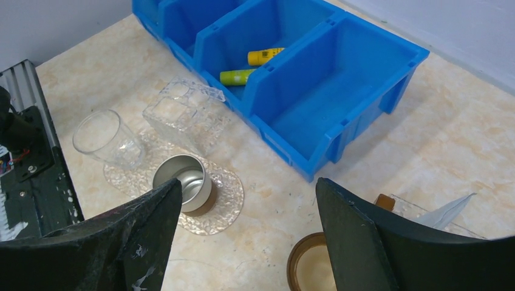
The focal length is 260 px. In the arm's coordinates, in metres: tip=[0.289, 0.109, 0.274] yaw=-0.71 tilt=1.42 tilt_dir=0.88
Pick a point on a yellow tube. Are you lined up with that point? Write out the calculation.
Yellow tube: at (233, 78)
Spot straight below the gripper: (278, 256)
Gap right in the picture ≈ -0.072 m
Gap up in the picture ≈ 0.325 m
Picture right, in the arm's axes = (cos(yaw), sin(yaw)) = (cos(-0.71), sin(-0.71)) = (0.758, -0.652)
Picture up, in the arm's axes = (-sin(yaw), cos(yaw)) = (0.652, 0.758)
Move = gap right × picture right + gap up × picture up = -0.072 × (0.758, -0.652) + 0.325 × (0.652, 0.758) = (0.157, 0.293) m
Goal = tip + move = (0.289, 0.109) + (0.157, 0.293) = (0.446, 0.402) m
Length of the move = √(0.157² + 0.293²) = 0.332 m
Lined up (within 0.02 m)? 0.332 ≥ 0.02, so no
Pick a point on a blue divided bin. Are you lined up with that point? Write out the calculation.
Blue divided bin: at (313, 97)
Spot straight below the gripper: (278, 256)
Gap right in the picture ≈ 0.080 m
Gap up in the picture ≈ 0.276 m
Picture right, in the arm's axes = (cos(yaw), sin(yaw)) = (cos(-0.71), sin(-0.71)) = (0.758, -0.652)
Picture up, in the arm's axes = (-sin(yaw), cos(yaw)) = (0.652, 0.758)
Move = gap right × picture right + gap up × picture up = 0.080 × (0.758, -0.652) + 0.276 × (0.652, 0.758) = (0.241, 0.157) m
Goal = tip + move = (0.289, 0.109) + (0.241, 0.157) = (0.530, 0.266) m
Length of the move = √(0.241² + 0.157²) = 0.288 m
Lined up (within 0.02 m)? 0.288 ≥ 0.02, so no
